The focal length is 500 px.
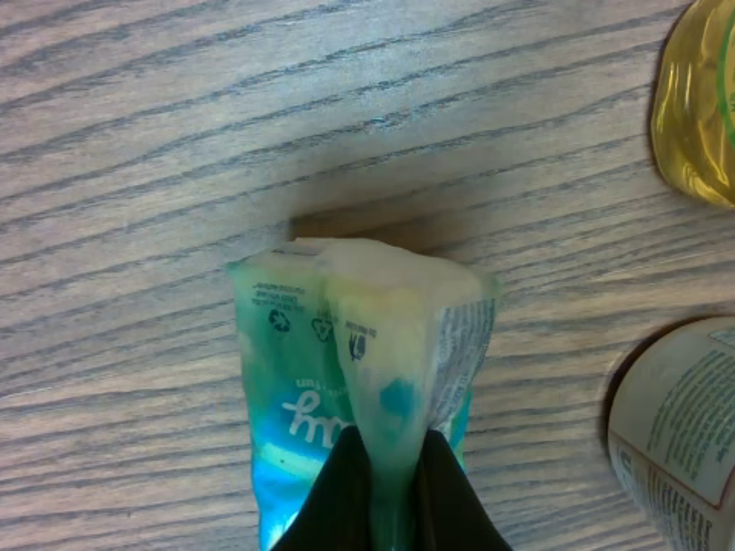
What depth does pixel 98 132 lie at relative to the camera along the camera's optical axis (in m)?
0.13

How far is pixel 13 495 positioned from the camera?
152 mm

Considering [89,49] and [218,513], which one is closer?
[89,49]

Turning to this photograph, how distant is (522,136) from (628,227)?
0.04 m

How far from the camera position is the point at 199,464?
150 mm

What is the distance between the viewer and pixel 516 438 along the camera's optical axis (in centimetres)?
14.8

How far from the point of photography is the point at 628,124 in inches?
5.12

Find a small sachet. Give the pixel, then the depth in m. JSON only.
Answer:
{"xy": [359, 368], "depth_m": 0.083}

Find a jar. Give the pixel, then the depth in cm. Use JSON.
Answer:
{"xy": [732, 444], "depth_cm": 9.7}

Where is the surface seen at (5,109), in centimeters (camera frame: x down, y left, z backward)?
(-4.2, 9.0, -13.1)

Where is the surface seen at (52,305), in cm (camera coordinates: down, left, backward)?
(0.8, 8.5, -14.1)

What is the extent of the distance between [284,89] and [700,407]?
0.419 feet

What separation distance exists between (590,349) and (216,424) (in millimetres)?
112

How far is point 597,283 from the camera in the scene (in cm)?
13.9

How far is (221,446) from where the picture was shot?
0.488ft

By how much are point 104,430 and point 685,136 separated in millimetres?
176

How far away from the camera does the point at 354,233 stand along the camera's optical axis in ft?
0.45
